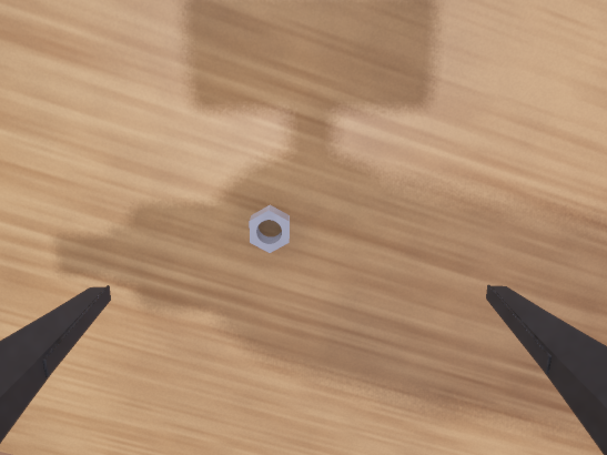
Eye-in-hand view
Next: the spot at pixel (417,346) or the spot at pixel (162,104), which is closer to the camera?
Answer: The spot at pixel (162,104).
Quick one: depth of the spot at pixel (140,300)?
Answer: Around 17.8 cm.
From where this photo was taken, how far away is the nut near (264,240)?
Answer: Around 16.7 cm.
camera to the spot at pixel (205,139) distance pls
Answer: Around 16.0 cm.
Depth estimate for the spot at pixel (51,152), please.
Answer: Around 16.2 cm.
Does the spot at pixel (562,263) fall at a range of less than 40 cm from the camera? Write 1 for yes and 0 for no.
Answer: 1
